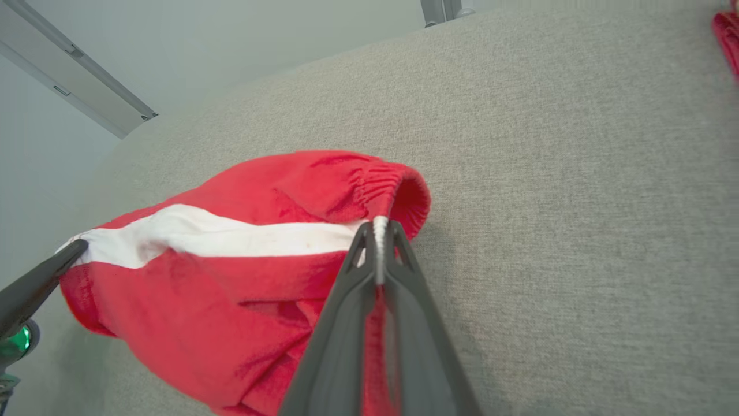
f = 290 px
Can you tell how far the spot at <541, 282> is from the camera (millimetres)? 137 millimetres.
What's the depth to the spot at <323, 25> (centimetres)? 62.2 centimetres.
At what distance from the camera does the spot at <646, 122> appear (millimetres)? 156 millimetres.
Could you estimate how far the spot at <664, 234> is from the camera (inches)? 5.0 inches.
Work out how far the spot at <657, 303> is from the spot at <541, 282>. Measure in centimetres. 4.5 centimetres.
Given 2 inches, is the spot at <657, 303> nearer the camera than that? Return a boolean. False
